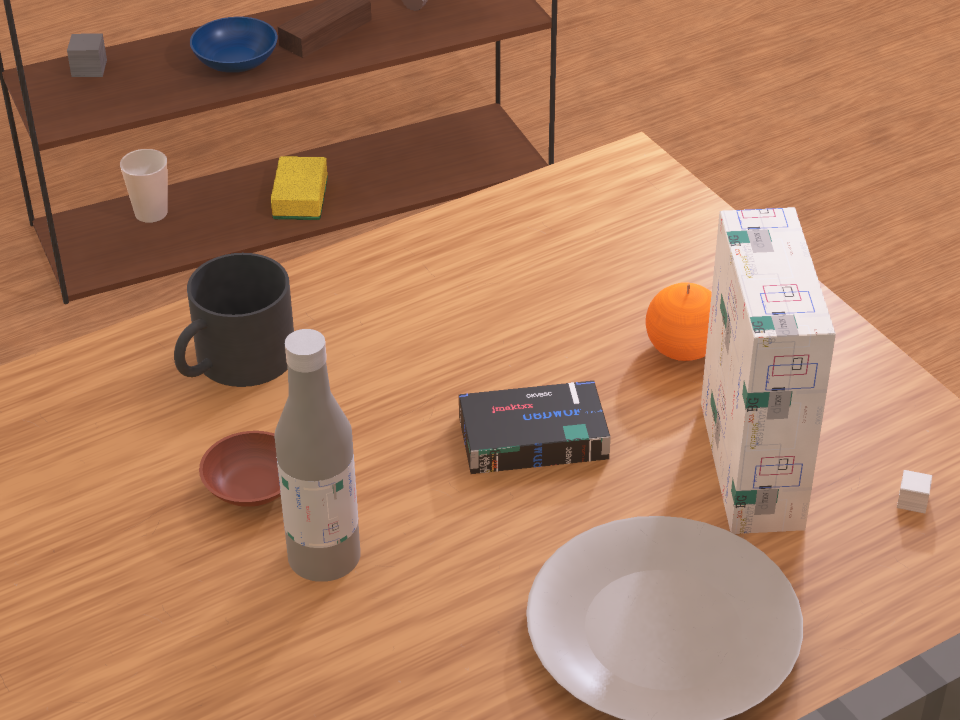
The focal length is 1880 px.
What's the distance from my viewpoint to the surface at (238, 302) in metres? The depth is 1.75 meters.
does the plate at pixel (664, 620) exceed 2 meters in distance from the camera no
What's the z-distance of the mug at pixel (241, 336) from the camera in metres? Roughly 1.66 meters.
